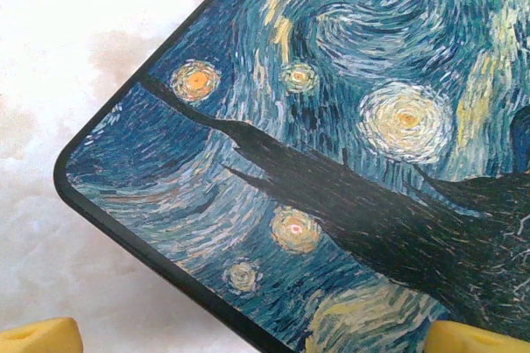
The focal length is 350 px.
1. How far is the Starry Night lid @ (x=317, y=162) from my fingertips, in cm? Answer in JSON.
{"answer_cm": 5.6}
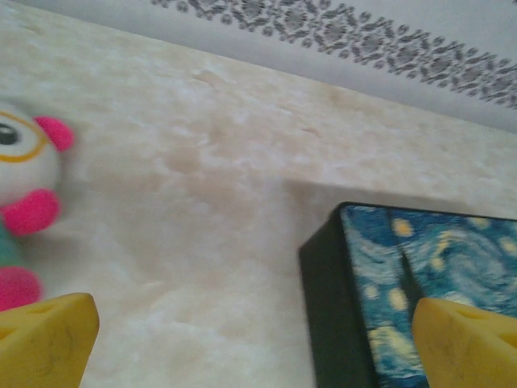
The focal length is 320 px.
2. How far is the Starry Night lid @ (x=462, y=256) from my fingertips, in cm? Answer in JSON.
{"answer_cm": 24.1}
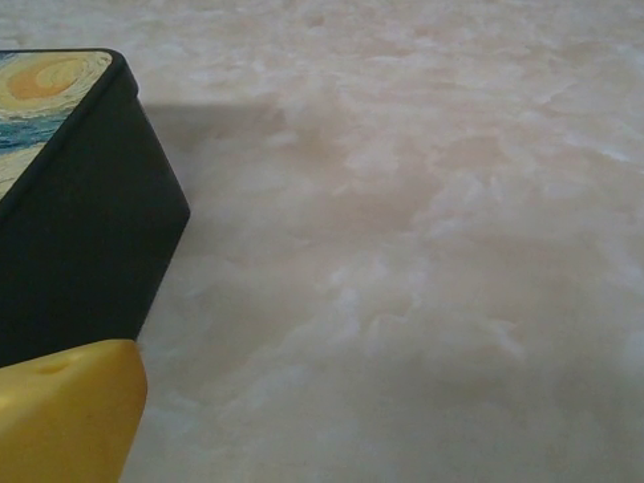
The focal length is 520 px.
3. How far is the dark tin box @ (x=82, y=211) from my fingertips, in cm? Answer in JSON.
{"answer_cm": 13.0}
